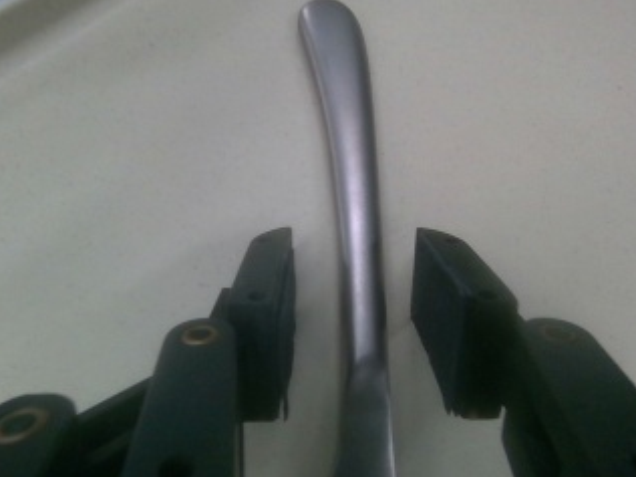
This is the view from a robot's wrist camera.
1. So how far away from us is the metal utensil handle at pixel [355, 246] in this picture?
Roughly 11.7 centimeters from the viewpoint.
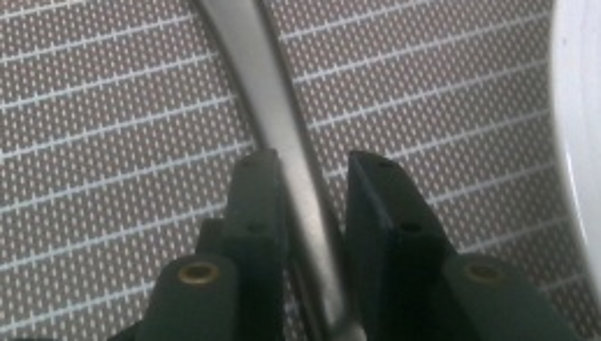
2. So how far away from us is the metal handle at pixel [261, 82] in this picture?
Roughly 11.6 centimeters from the viewpoint.
